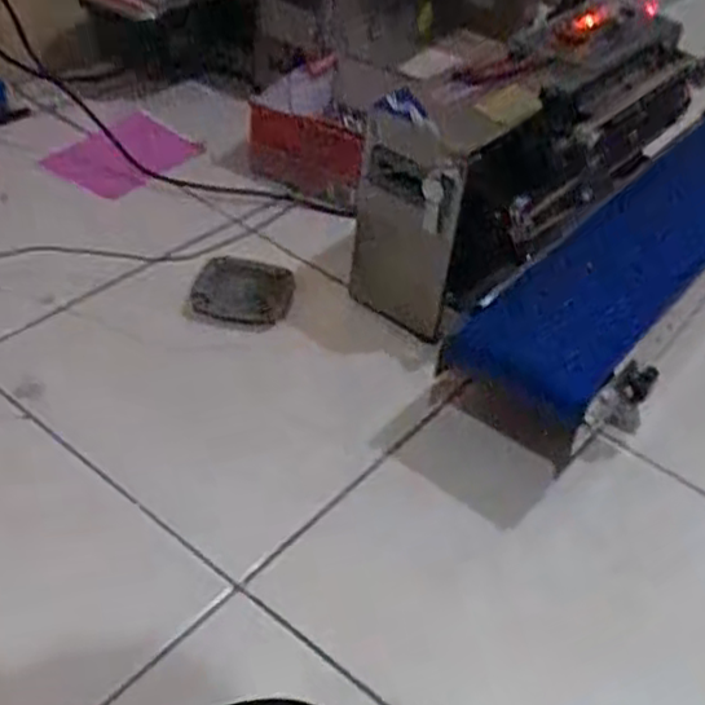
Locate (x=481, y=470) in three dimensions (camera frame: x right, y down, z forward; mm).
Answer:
(131, 120, 866)

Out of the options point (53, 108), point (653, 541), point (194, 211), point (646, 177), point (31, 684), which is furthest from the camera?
point (53, 108)

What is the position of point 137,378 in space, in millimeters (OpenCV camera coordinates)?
(-262, 32, 1050)

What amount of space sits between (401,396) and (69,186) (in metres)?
0.56

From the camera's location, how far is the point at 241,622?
2.340 ft

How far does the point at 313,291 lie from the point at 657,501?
20.82 inches

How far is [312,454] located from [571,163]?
467 millimetres

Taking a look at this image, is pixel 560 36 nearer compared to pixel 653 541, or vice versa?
pixel 653 541

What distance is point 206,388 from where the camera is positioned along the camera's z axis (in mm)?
1057

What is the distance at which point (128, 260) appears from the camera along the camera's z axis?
0.99m

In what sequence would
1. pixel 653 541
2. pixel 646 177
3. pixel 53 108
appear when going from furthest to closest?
pixel 53 108 > pixel 646 177 > pixel 653 541

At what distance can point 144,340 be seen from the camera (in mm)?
1037

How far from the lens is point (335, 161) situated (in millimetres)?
1261

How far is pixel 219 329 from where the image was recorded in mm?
1035

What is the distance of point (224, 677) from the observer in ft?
2.25

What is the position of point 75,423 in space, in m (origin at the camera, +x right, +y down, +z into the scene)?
(-0.335, 0.086, 1.041)

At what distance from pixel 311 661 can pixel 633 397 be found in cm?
42.4

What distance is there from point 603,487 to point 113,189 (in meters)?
0.79

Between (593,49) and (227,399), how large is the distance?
0.63 m

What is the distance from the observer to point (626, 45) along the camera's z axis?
1116mm

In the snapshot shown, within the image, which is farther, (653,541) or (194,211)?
(194,211)

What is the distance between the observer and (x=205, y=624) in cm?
70.4
